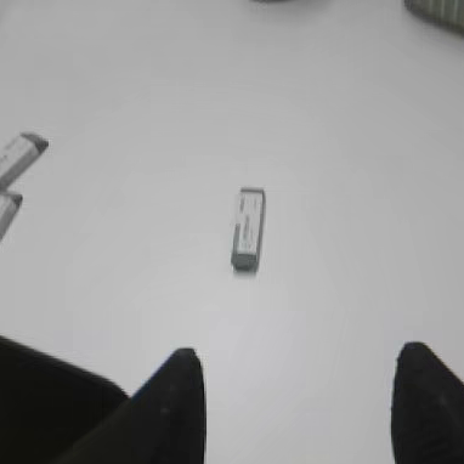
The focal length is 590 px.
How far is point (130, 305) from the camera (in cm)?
35.2
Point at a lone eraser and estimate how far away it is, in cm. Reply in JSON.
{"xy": [249, 227], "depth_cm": 36.6}
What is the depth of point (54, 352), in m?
0.34
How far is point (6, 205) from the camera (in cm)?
37.5
